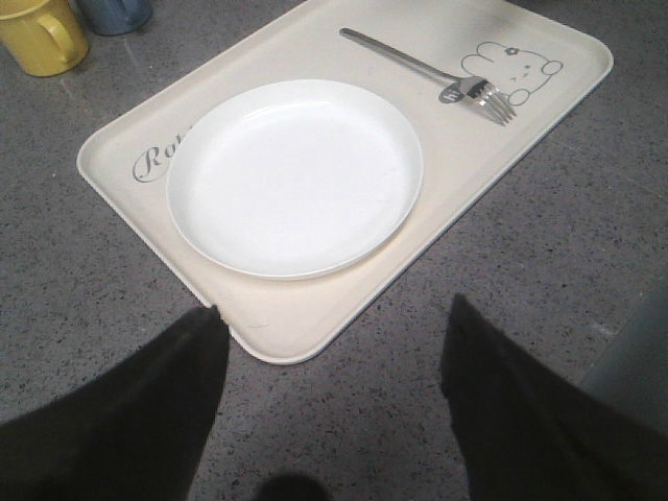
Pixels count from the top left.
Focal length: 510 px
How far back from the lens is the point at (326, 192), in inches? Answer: About 14.7 in.
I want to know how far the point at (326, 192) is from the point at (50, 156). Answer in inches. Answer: About 9.3 in.
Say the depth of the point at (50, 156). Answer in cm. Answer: About 42.7 cm.
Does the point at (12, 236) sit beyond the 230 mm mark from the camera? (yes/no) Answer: Yes.
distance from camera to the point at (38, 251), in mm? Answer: About 372 mm.
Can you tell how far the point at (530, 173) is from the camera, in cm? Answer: About 36.9 cm.
